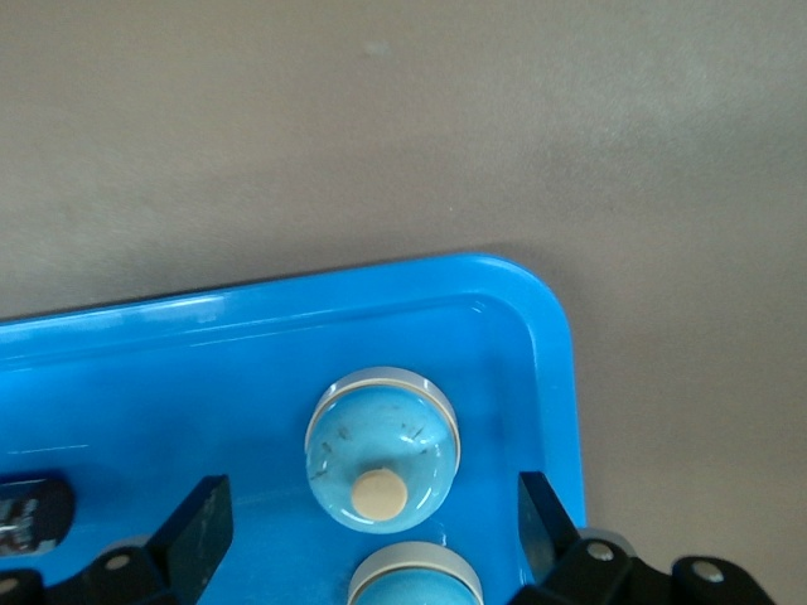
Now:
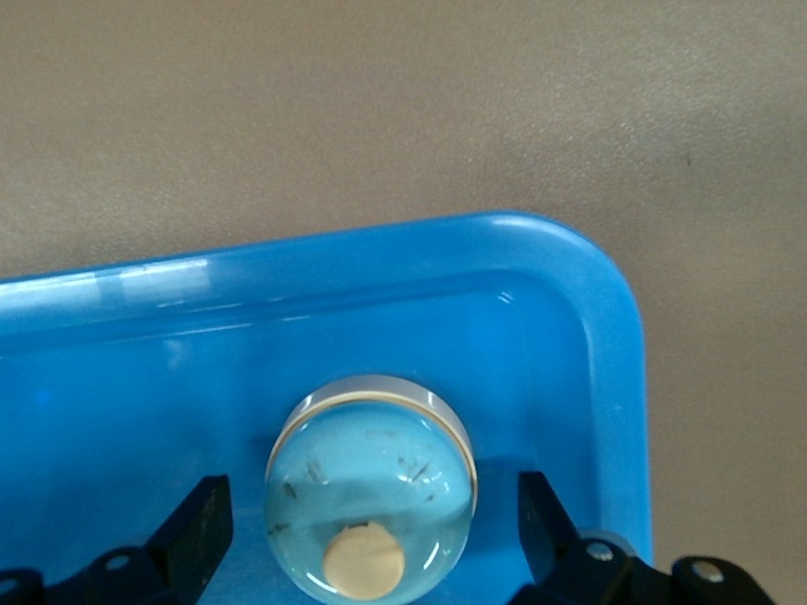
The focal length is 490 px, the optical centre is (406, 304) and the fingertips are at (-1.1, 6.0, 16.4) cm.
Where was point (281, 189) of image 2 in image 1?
[313, 232]
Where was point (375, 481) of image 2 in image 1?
[386, 440]
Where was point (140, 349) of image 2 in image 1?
[194, 353]
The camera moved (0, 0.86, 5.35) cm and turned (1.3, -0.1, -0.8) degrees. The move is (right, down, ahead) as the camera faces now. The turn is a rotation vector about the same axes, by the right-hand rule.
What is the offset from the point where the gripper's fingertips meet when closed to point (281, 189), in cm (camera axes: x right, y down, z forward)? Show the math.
In image 1: (313, 232)
Lens distortion: small
Without the rotation = (313, 232) rotated by (-1.3, 0.1, 0.8) degrees = (315, 242)
Parallax in y = 242 - 189 = 53 px
Pixels from centre = 242 - 304 = -62 px
Depth = (focal length * move down - pixels from centre * move ahead) / parallax = (490 * 0.86 - (-62) * 5.35) / 53 = (421.4 - (-331.7)) / 53 = 753.1 / 53 = 14.2 cm
Right of the camera = (x - centre x) * depth / focal length = (281 - 406) * 14.2 / 490 = -3.6 cm
Down from the camera = (y - centre y) * depth / focal length = (189 - 304) * 14.2 / 490 = -3.3 cm
Offset = (right, down, depth) - fingertips = (-3.6, -3.3, 14.2) - (-1.1, 6.0, 16.4) = (-2.5, -9.3, -2.2) cm
Would the fingertips close on that exact spot? no
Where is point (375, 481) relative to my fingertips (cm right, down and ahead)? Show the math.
In image 1: (386, 440)
Lens distortion: small
Without the rotation = (386, 440) rotated by (-1.3, 0.1, 0.8) degrees = (385, 452)
Parallax in y = 452 - 481 = -29 px
Pixels from centre = 452 - 304 = 148 px
Depth = (focal length * move down - pixels from centre * move ahead) / parallax = (490 * 0.86 - 148 * 5.35) / (-29) = (421.4 - 791.8) / (-29) = -370.4 / (-29) = 12.8 cm
Right of the camera = (x - centre x) * depth / focal length = (375 - 406) * 12.8 / 490 = -0.8 cm
Down from the camera = (y - centre y) * depth / focal length = (481 - 304) * 12.8 / 490 = 4.6 cm
Offset = (right, down, depth) - fingertips = (-0.8, 4.6, 12.8) - (-1.1, 6.0, 16.4) = (0.3, -1.4, -3.6) cm
Would the fingertips close on that exact spot? maybe
